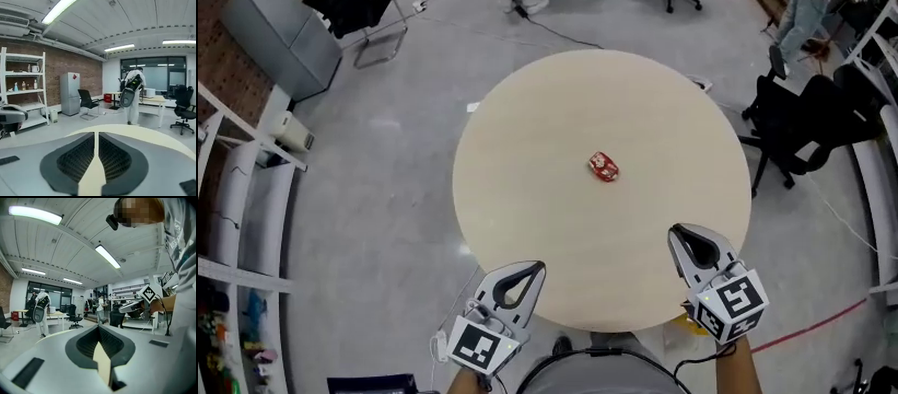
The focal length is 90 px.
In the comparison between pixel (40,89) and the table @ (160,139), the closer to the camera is the table @ (160,139).
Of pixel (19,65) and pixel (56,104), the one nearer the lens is pixel (19,65).
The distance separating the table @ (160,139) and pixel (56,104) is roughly 10.8 feet.
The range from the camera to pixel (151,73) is 13.8 feet.
